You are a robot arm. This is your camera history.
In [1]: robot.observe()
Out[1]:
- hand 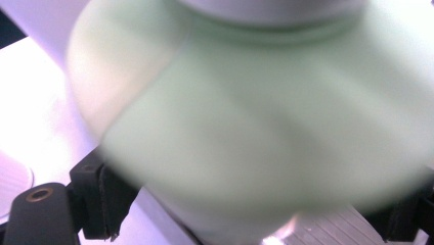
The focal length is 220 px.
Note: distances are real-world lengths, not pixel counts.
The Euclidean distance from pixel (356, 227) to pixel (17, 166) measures 12 inches.
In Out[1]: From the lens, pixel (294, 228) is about 7 inches away.
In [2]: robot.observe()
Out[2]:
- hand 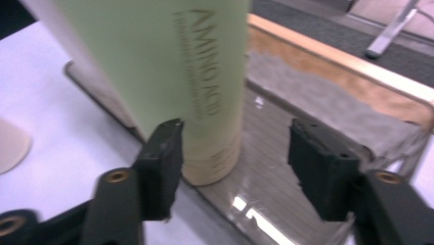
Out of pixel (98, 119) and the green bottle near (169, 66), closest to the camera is the green bottle near (169, 66).
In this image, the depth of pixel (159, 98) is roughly 4 inches.
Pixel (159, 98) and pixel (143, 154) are 2 inches apart.
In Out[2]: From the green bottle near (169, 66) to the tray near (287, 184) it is 6 inches.
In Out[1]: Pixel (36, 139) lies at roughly 9 inches from the camera.
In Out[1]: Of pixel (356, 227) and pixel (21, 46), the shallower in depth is pixel (356, 227).
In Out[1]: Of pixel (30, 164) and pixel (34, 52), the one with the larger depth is pixel (34, 52).
